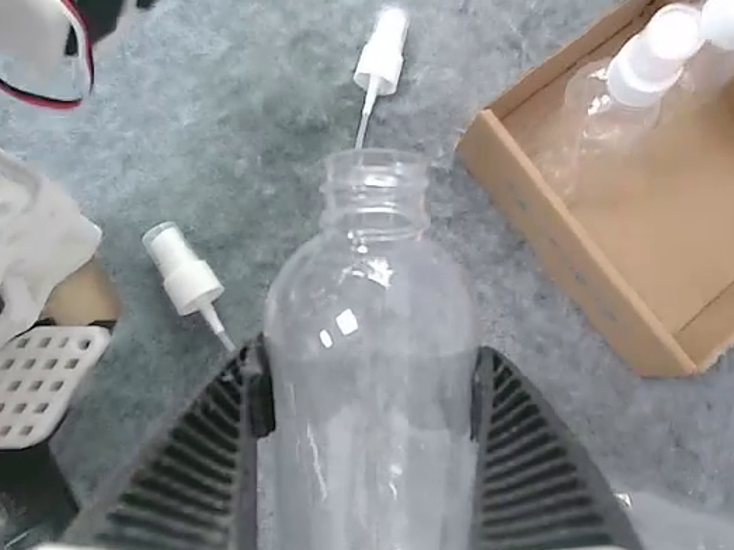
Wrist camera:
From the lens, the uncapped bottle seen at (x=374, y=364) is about 12 cm away.
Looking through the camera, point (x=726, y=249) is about 35 cm away.
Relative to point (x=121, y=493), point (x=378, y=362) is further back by 3 cm.
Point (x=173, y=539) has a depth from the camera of 8 cm.
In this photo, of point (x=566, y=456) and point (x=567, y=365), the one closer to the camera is point (x=566, y=456).
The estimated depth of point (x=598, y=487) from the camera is 9 cm.
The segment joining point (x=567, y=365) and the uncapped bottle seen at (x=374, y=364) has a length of 23 cm.
